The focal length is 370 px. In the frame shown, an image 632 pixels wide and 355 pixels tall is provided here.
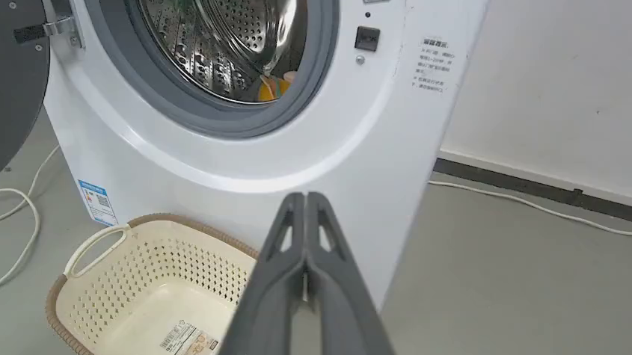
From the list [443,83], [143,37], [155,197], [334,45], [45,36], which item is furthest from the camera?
[155,197]

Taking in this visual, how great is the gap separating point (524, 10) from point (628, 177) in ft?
1.524

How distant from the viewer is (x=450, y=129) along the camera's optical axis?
0.944 metres

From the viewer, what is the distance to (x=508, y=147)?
91.3 centimetres

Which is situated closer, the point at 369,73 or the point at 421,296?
the point at 369,73

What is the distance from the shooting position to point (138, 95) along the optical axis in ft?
1.711

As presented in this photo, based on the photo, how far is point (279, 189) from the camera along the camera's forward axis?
499 millimetres

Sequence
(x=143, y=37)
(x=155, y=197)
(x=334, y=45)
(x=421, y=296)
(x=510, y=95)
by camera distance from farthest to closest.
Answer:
(x=510, y=95), (x=421, y=296), (x=155, y=197), (x=143, y=37), (x=334, y=45)

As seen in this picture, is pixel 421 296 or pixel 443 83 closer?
pixel 443 83

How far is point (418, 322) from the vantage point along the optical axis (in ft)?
2.182

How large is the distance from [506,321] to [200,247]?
0.568m

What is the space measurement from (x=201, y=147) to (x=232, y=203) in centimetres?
9.6

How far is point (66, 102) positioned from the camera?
555 mm

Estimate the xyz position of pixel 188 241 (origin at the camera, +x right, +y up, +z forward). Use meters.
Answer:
(-0.218, -0.110, 0.615)

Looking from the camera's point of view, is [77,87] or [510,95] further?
[510,95]

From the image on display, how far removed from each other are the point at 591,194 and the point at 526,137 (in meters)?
0.212

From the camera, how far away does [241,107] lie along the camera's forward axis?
54.1 centimetres

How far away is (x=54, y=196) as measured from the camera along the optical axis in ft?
2.749

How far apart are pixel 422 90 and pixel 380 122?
5.6cm

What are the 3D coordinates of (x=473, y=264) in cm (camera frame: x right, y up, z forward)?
(33.0, -18.4, 77.9)

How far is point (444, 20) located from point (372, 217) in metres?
0.245

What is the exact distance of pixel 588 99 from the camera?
79.9 centimetres

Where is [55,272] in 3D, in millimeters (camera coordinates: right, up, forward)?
(-504, -184, 672)
